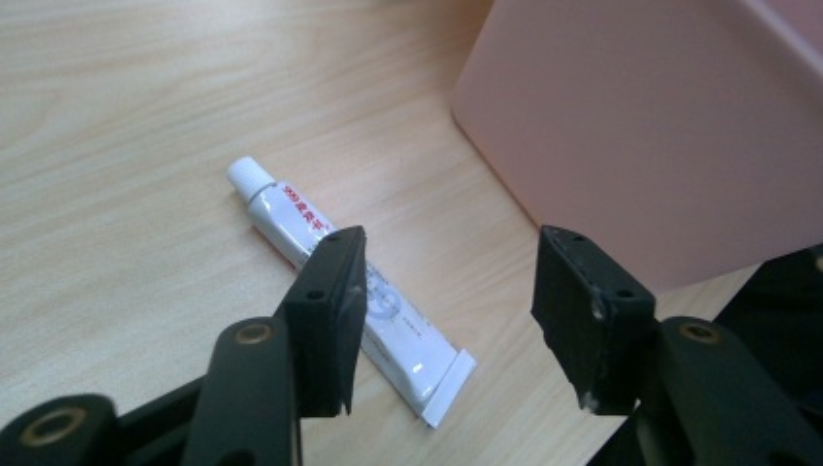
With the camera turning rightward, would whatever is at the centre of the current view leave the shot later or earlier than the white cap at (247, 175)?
later

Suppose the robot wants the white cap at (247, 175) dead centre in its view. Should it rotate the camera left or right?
left

